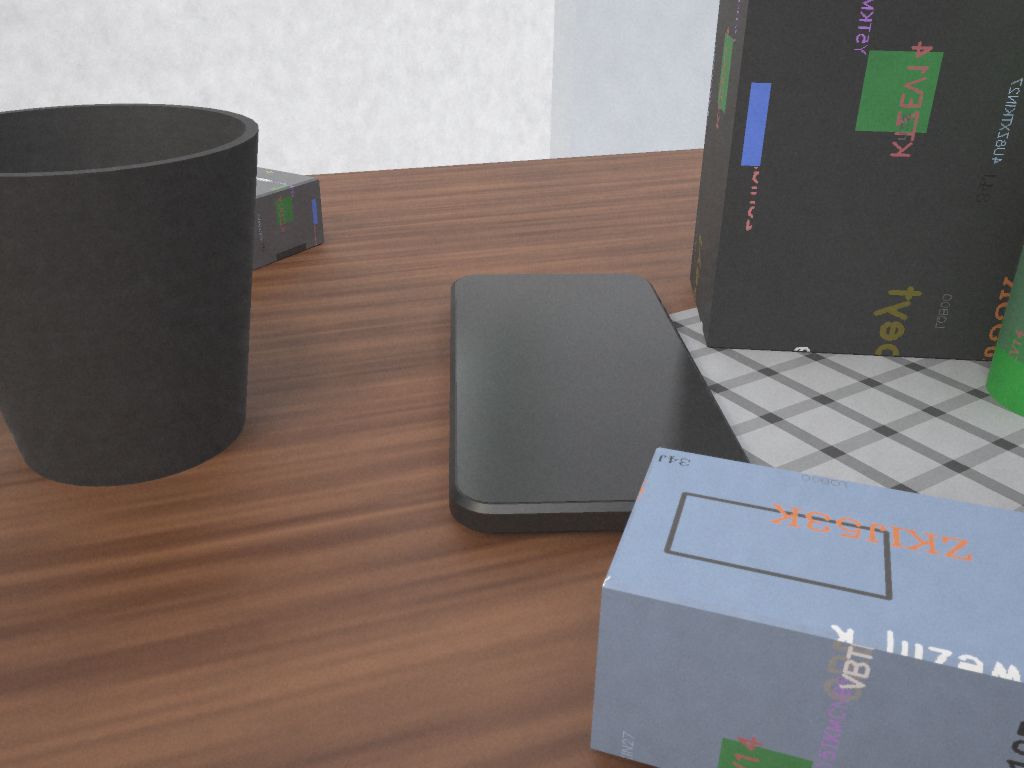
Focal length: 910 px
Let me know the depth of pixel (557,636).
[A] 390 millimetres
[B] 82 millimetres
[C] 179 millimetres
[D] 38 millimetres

[C] 179 millimetres

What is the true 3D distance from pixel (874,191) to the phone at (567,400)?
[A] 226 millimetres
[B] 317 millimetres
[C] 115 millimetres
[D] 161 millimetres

[C] 115 millimetres

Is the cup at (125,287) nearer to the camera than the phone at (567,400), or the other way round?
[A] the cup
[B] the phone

[A] the cup

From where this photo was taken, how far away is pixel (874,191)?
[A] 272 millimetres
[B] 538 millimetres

[A] 272 millimetres

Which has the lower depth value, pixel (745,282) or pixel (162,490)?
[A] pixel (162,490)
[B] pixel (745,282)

[A] pixel (162,490)

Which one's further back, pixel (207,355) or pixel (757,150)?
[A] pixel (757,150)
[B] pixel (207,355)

[A] pixel (757,150)

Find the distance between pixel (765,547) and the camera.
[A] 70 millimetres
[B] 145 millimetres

[B] 145 millimetres

